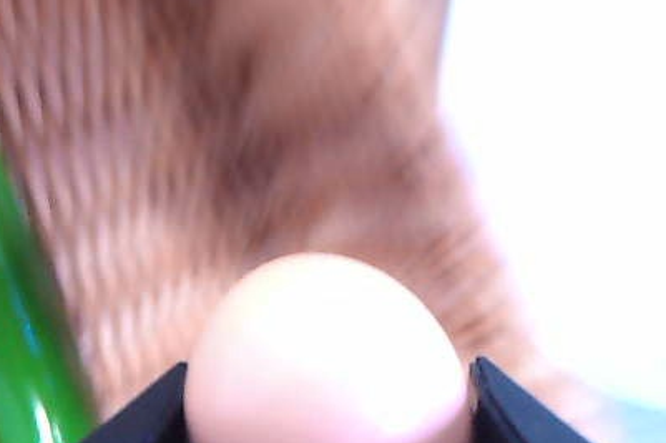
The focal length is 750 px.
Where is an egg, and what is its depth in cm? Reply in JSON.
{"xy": [328, 405], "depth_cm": 9.2}
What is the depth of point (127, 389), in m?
0.192
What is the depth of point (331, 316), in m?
0.099
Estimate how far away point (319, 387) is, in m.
0.093
